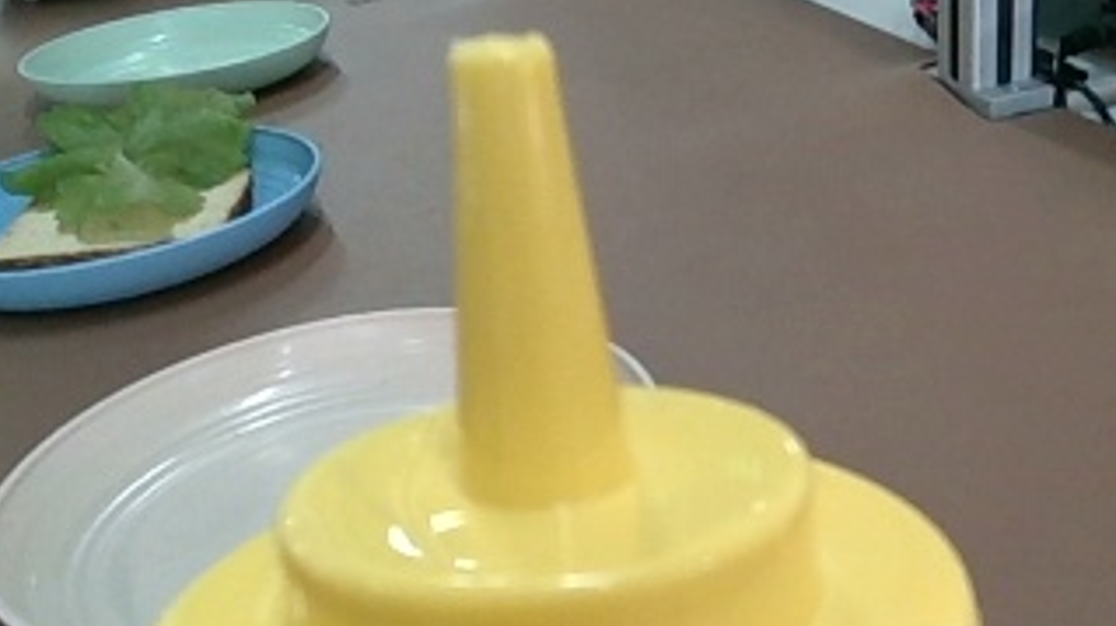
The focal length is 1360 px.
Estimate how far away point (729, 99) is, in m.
0.77
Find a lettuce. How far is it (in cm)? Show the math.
Pixel: (127, 169)
Endpoints: (26, 162), (246, 162)
Span in the image = 246 - 26 = 220 px
Real span: about 9.8 cm
Depth = focal length * real span / span in the image = 1360 * 9.8 / 220 = 60.6 cm
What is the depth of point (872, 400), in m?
0.46
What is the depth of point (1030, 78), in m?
0.73
